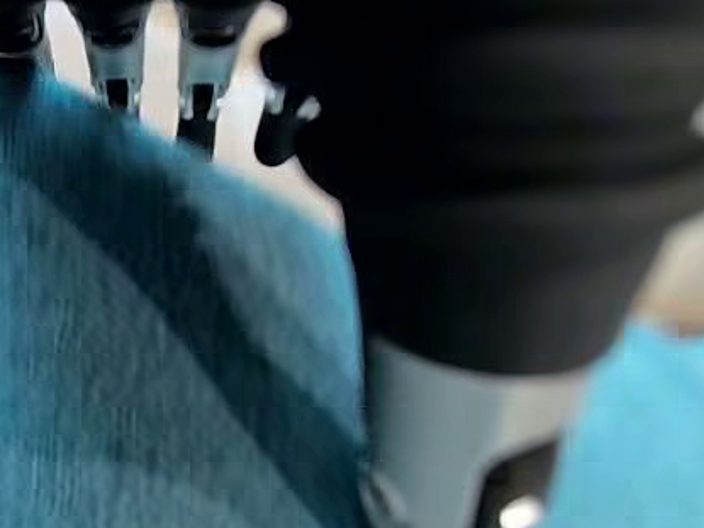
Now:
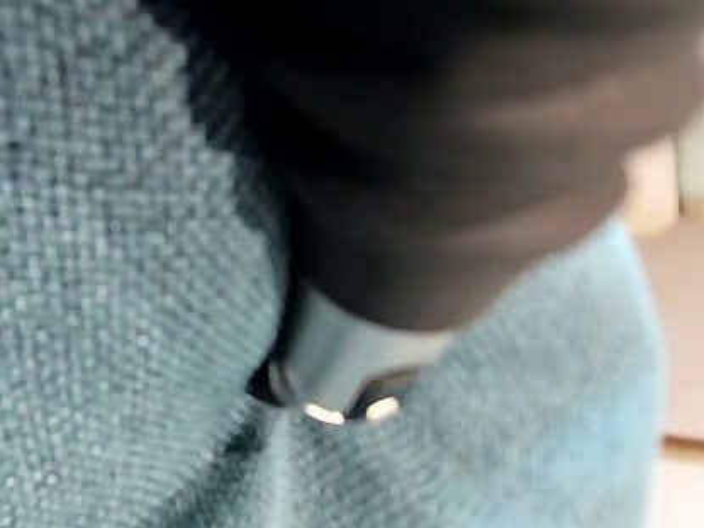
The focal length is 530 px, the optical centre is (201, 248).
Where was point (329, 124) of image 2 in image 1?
moved
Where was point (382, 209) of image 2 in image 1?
moved
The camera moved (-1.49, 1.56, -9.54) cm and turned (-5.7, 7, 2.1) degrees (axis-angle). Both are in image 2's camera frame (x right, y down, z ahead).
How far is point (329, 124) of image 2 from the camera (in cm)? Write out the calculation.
Same point in image 1: it moved, so can't triangulate
Depth by eye ≈ 6.7 cm
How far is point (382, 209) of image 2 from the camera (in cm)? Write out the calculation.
Same point in image 1: it moved, so can't triangulate
Depth by eye ≈ 6.9 cm
